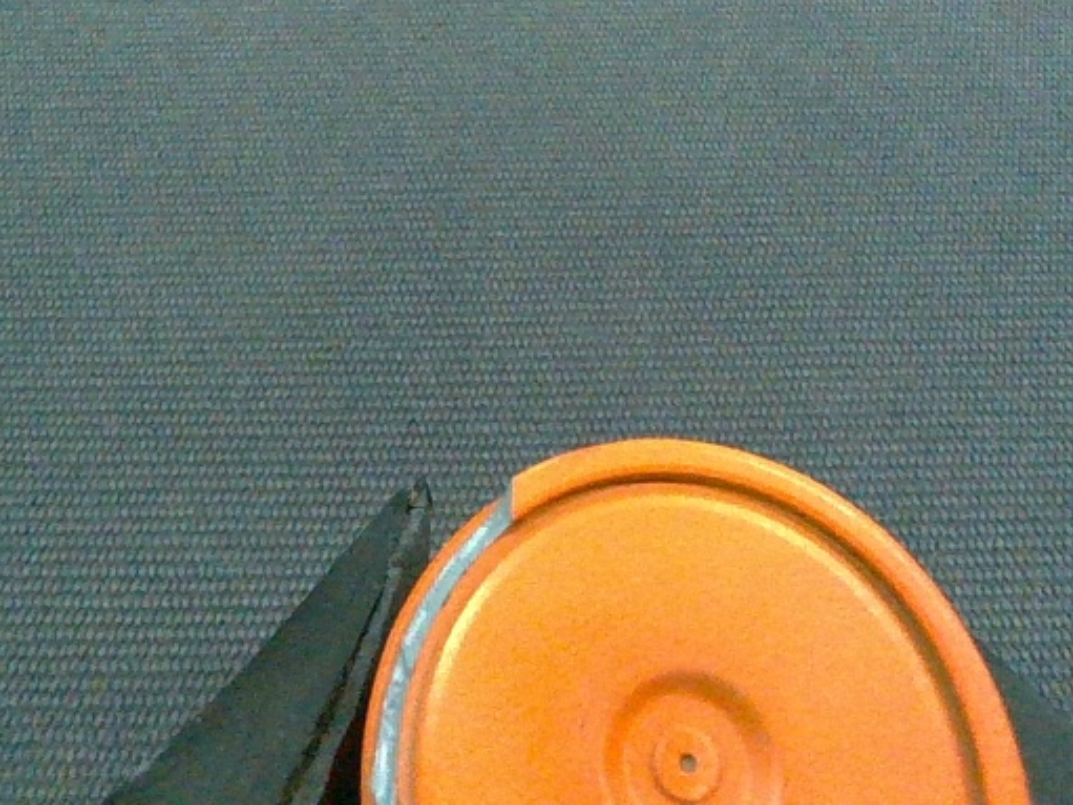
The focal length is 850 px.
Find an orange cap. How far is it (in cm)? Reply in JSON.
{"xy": [672, 621], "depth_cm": 6.6}
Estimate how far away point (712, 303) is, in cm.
16.6
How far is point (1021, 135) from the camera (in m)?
0.190
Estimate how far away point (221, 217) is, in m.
0.177
